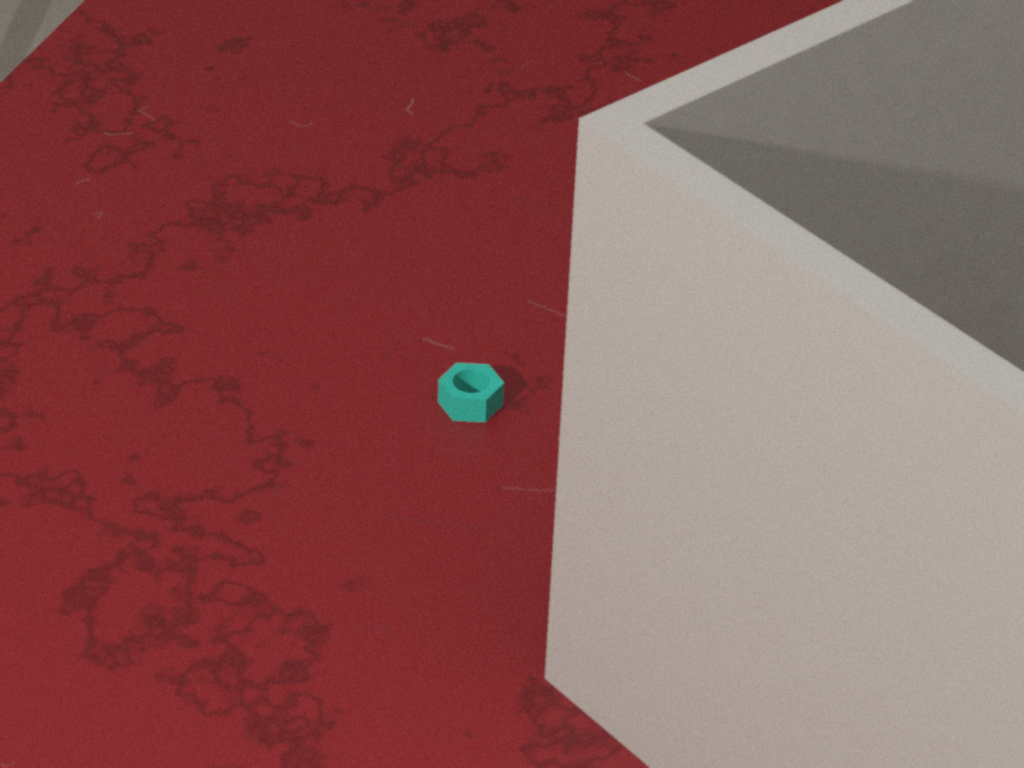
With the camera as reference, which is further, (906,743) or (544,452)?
(544,452)

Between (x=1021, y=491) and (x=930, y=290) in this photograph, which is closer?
(x=1021, y=491)

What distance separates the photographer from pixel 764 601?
63.1 cm

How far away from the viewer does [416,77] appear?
0.94 metres

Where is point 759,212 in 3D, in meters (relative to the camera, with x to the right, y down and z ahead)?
(0.052, -0.036, 0.589)

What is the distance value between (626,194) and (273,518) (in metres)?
0.19

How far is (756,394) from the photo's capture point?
603 millimetres

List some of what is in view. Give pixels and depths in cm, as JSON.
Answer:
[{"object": "nut", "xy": [470, 392], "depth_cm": 80.9}]

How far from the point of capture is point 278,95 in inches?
36.50

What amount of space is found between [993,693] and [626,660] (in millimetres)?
128

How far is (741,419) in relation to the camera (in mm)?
611

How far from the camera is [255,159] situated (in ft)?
2.94

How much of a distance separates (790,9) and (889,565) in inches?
16.78

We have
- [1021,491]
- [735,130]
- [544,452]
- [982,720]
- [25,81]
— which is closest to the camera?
[1021,491]

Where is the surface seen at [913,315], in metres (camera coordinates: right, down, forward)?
(0.080, -0.014, 0.563)

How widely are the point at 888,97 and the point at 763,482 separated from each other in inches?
4.42

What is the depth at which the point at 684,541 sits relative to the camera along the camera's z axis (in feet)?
2.12

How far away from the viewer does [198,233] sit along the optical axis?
2.839ft
